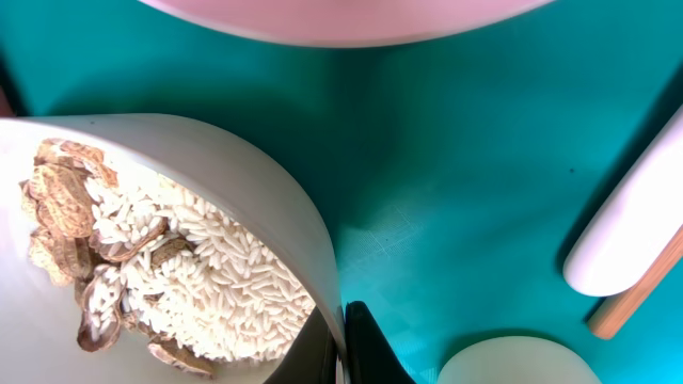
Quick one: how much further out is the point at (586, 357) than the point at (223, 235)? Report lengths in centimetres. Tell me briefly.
2.7 cm behind.
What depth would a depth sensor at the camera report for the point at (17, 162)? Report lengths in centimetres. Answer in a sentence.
The camera is 9.7 cm from the point at (17, 162).
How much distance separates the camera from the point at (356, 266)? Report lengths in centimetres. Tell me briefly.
Estimated at 11.9 cm.
